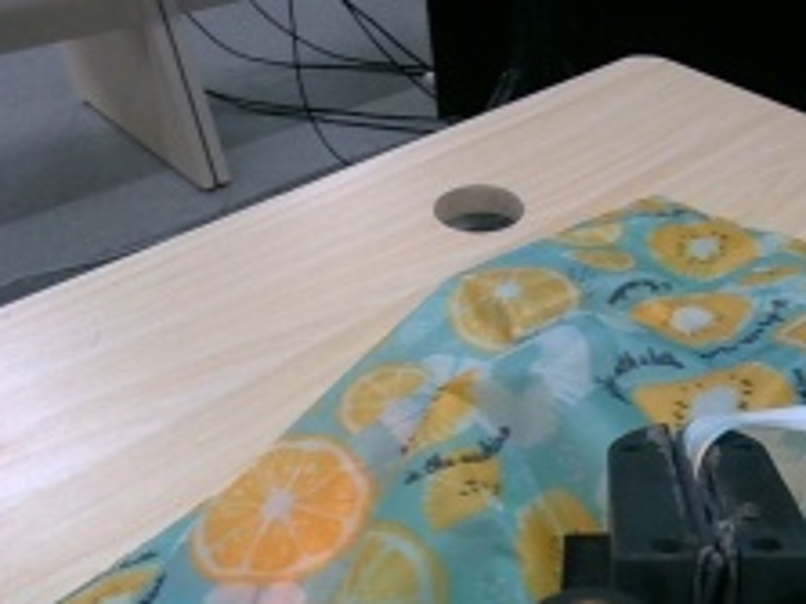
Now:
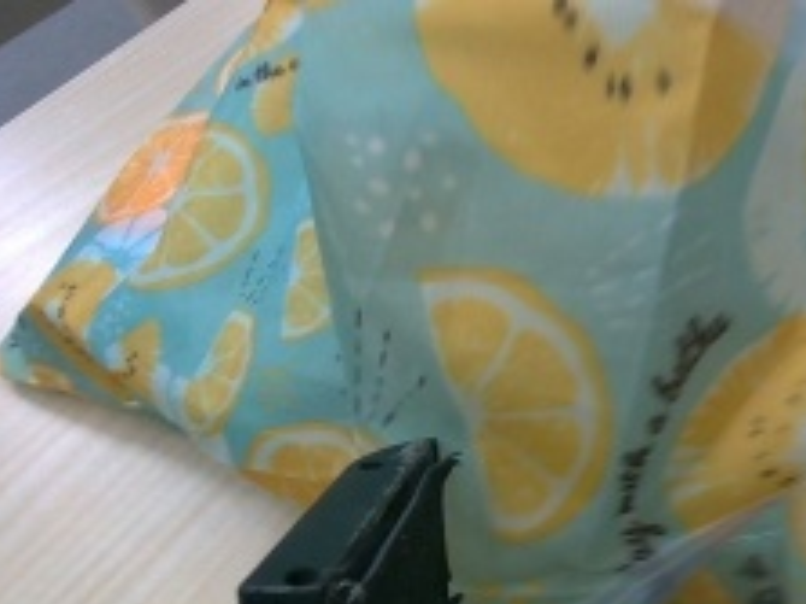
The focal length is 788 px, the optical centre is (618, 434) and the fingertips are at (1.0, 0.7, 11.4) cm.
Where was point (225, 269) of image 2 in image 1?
out of view
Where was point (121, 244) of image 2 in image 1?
out of view
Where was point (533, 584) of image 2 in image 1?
out of view
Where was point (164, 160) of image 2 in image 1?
[283, 504]
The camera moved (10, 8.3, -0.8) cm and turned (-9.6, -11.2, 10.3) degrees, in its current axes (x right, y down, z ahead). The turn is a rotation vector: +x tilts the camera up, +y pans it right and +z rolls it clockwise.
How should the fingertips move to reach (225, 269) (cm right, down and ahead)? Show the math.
Match in image 1: out of view, so can't triangulate
Depth ≈ 20.3 cm
Right of the camera = (x - centre x) * depth / focal length = (225 - 618) * 20.3 / 788 = -10.1 cm
Down from the camera = (y - centre y) * depth / focal length = (269 - 434) * 20.3 / 788 = -4.3 cm
From the fingertips = (right, down, depth) - fingertips = (-10.1, -4.3, 20.3) - (1.0, 0.7, 11.4) = (-11.1, -5.0, 8.9) cm
Would closing now pinch that exact spot? no
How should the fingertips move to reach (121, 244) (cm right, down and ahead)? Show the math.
Match in image 1: out of view, so can't triangulate
Depth ≈ 22.8 cm
Right of the camera ≈ -14.6 cm
Down from the camera ≈ -5.6 cm
From the fingertips = (right, down, depth) - fingertips = (-14.6, -5.6, 22.8) - (1.0, 0.7, 11.4) = (-15.6, -6.3, 11.4) cm
Would closing now pinch that exact spot? no
